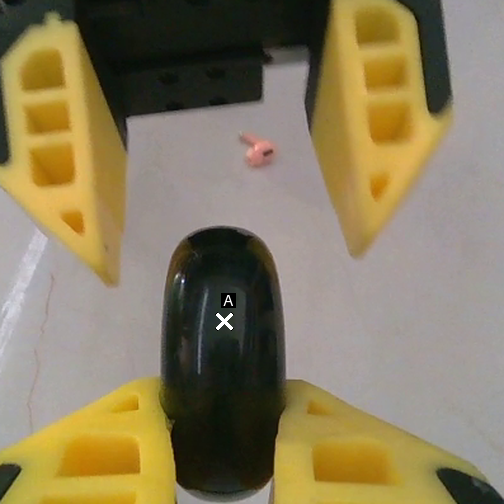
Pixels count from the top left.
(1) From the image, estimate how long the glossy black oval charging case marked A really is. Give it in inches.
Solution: 1.7 inches
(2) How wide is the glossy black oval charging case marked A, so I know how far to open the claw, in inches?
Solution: 0.8 inches
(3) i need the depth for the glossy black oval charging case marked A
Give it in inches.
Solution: 3.0 inches
